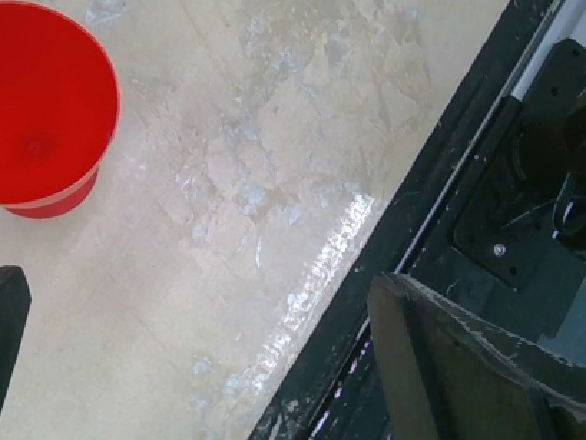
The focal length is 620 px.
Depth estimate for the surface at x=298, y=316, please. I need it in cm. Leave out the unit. 43.5
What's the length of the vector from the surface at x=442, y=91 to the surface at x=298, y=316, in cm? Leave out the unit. 20.5
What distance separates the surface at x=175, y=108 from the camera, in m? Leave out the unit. 0.417
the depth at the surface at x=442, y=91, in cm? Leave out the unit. 48.3
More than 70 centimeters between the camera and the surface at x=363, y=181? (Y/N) N
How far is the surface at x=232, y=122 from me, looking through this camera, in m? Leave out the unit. 0.429
